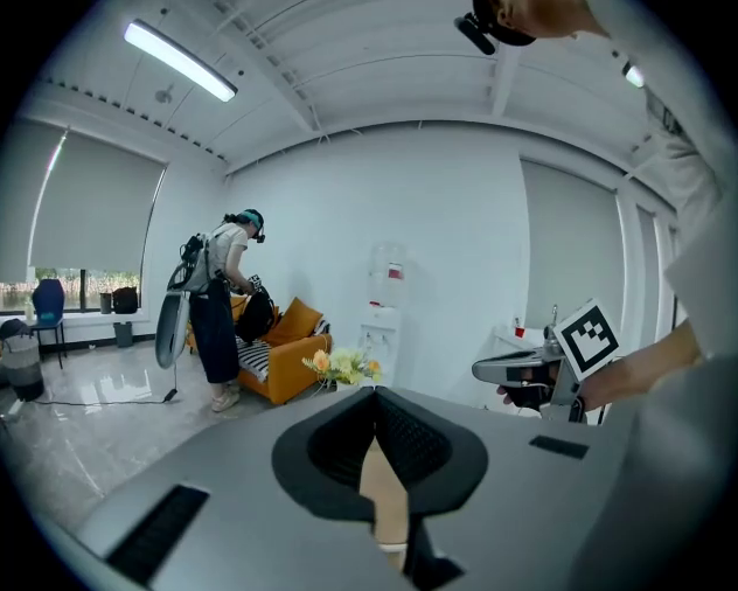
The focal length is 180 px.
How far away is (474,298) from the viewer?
122.9cm

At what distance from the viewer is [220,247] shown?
89.5 centimetres

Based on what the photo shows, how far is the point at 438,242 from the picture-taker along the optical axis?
4.309ft

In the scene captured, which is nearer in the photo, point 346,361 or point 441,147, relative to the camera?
point 346,361

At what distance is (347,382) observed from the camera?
47.6 centimetres

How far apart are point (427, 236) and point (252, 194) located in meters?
2.38

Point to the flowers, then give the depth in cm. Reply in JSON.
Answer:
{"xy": [341, 366], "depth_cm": 46.3}

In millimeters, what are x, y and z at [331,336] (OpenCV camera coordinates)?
(-354, 387, 1599)

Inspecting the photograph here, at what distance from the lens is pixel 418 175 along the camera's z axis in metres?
1.35

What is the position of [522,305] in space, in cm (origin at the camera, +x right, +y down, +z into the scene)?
(118.8, 7.4, 110.6)

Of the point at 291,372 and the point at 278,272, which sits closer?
the point at 291,372

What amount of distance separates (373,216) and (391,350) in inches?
44.37

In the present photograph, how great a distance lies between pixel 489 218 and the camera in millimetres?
1179

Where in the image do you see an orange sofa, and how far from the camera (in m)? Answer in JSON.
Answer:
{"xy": [286, 348], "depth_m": 1.082}

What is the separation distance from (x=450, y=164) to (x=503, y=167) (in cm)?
48.9

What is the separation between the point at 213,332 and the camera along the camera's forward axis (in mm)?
863

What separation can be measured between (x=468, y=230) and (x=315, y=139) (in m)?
2.05

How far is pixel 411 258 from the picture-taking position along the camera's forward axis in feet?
4.53
